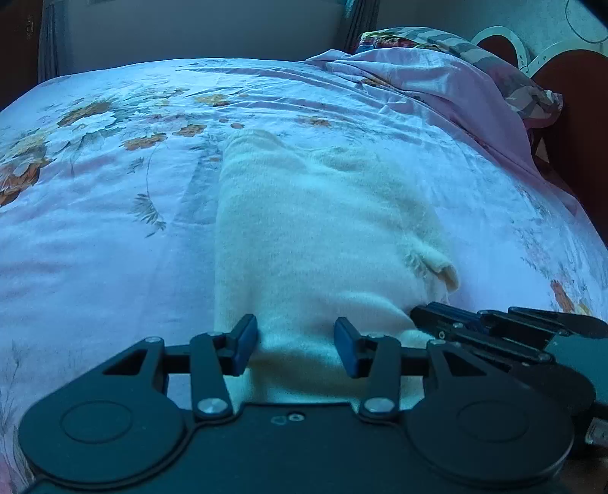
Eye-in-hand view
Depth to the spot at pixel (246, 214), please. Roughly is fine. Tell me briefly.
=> Looks like 203 mm.
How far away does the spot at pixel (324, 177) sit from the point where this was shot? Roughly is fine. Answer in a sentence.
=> I'd say 266 mm.
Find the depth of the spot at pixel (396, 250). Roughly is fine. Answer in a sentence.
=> I'd estimate 211 mm.
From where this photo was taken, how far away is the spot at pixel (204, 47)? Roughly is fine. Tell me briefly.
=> 1252 mm, roughly.
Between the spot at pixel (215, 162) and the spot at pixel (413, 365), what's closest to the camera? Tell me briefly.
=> The spot at pixel (413, 365), it seems.
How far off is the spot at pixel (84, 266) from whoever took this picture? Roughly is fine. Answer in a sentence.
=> I'd estimate 175 mm.
